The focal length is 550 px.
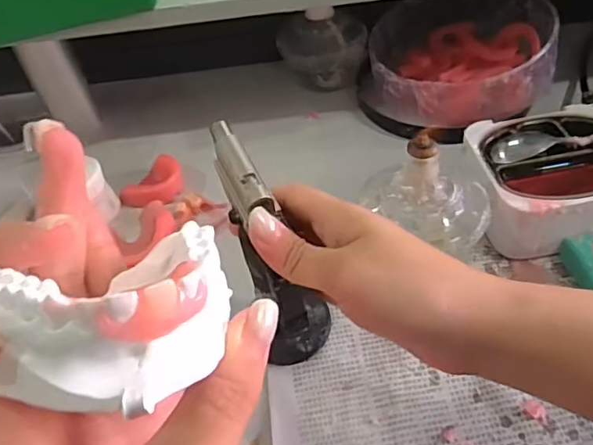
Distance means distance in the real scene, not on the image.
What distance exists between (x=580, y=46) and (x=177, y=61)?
430 millimetres

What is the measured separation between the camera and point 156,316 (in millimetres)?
139

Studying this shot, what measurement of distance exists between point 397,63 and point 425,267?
0.422 meters

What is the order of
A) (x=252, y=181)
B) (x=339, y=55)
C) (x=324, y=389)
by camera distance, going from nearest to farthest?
(x=252, y=181)
(x=324, y=389)
(x=339, y=55)

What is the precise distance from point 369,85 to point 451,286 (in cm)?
38.4

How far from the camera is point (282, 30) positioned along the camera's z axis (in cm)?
58.1

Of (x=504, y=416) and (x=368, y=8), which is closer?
(x=504, y=416)

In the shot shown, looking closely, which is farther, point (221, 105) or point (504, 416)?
point (221, 105)

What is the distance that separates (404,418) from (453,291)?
5.46 inches

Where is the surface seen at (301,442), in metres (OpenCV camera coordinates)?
(0.004, 0.132, 0.328)

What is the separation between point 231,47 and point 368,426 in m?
0.426

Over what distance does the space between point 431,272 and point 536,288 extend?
0.147 ft

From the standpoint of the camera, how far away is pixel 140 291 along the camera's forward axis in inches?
5.37

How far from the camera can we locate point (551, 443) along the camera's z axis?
308 millimetres

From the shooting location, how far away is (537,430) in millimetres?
314

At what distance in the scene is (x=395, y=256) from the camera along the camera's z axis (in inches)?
9.26

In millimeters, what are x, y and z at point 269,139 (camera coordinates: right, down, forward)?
(-25, -83, 553)

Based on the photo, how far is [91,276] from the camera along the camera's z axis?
0.193 metres

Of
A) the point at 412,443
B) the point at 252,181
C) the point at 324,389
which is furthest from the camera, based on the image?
the point at 324,389

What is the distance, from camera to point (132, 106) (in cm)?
65.0

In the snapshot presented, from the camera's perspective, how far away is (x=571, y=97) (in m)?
0.546

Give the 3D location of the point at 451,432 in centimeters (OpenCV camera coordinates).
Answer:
(9.4, 12.6, 32.0)

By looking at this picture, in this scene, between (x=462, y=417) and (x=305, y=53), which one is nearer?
(x=462, y=417)
